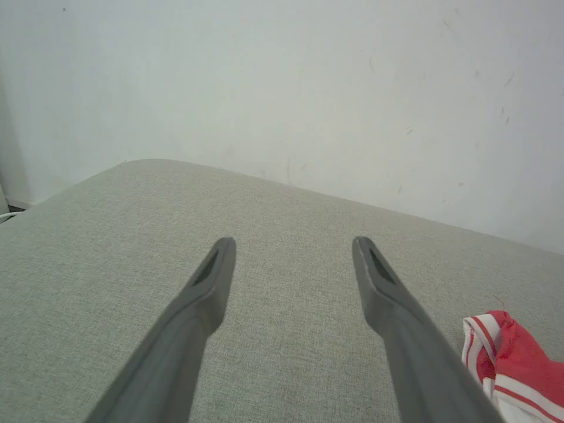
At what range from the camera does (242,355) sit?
0.713 feet

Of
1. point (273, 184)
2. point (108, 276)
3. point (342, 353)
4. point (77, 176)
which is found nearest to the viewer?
point (342, 353)

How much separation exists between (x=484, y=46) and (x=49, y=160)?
108.9 cm

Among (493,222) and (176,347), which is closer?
(176,347)

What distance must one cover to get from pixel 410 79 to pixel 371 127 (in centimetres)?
11.8

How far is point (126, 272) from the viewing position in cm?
27.5

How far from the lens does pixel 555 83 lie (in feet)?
1.67

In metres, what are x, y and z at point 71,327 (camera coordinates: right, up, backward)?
(-0.161, -0.089, -0.224)

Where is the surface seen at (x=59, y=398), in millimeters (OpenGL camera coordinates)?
(-144, -121, -183)

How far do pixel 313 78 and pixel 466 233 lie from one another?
425 mm

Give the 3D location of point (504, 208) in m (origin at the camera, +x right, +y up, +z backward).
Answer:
(0.523, 0.009, -0.627)

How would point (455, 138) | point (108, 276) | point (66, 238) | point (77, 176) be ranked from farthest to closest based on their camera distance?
point (77, 176) > point (455, 138) > point (66, 238) > point (108, 276)

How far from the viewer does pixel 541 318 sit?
28.6cm

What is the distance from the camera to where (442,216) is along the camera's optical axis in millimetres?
666

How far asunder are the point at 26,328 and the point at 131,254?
10.0 cm

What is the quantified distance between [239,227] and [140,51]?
1.747 feet

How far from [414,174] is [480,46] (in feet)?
0.89

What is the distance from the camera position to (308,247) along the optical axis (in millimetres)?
339

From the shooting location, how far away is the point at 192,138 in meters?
0.71

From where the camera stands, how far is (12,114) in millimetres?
786

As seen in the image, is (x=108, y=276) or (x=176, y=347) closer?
(x=176, y=347)

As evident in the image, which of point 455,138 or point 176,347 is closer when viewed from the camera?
point 176,347

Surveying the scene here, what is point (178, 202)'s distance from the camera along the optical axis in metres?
0.40
